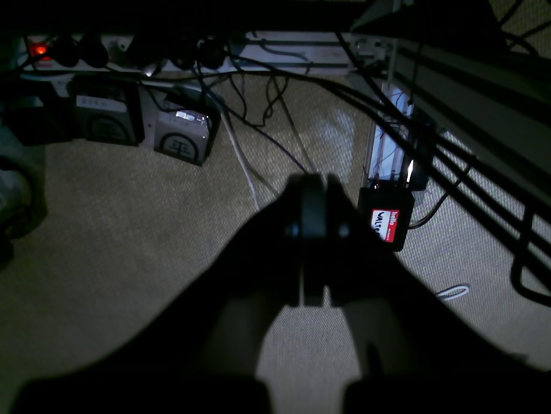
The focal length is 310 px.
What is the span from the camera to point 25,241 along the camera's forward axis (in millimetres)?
707

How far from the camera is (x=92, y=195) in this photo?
24.41 inches

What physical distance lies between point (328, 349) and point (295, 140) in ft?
1.732

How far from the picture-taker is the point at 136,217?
0.633 meters

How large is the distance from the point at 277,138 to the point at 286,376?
2.116 feet

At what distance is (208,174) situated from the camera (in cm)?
56.3

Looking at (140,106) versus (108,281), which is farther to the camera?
(108,281)

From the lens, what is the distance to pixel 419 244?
23.73 inches

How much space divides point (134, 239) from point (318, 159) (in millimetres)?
406

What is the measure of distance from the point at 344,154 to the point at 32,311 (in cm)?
86.5

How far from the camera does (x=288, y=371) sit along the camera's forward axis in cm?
81.6

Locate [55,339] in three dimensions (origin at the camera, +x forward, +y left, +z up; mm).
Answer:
(900, 586, -357)

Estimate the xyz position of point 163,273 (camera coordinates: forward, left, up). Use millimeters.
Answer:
(705, 238, -144)

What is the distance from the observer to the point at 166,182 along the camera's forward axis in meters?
0.583

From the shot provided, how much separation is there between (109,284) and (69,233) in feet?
0.473

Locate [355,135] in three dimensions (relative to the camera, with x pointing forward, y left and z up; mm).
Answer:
(504, -133, 117)

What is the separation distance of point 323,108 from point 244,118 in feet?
0.417

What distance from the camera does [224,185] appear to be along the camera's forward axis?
22.41 inches

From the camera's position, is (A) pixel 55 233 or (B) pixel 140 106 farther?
(A) pixel 55 233

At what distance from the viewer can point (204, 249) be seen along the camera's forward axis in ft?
2.148

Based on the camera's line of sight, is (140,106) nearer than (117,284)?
Yes
